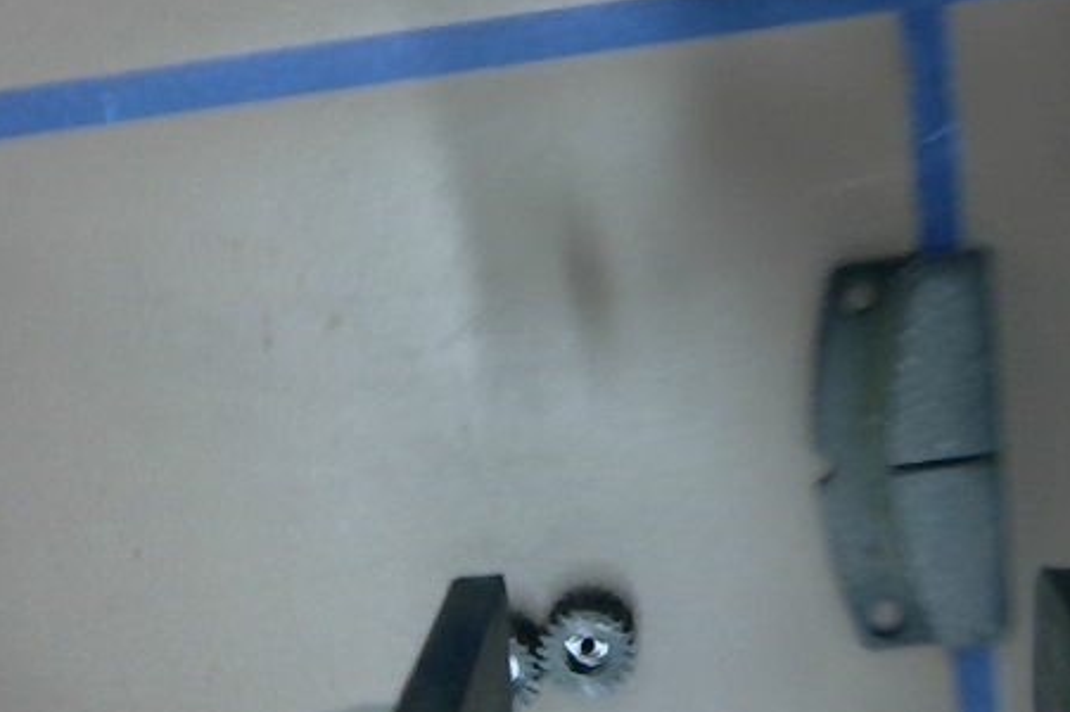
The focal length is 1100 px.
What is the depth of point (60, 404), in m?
0.243
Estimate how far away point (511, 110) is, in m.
0.235
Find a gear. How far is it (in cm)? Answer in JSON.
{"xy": [589, 644], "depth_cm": 25.4}
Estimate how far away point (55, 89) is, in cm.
23.3
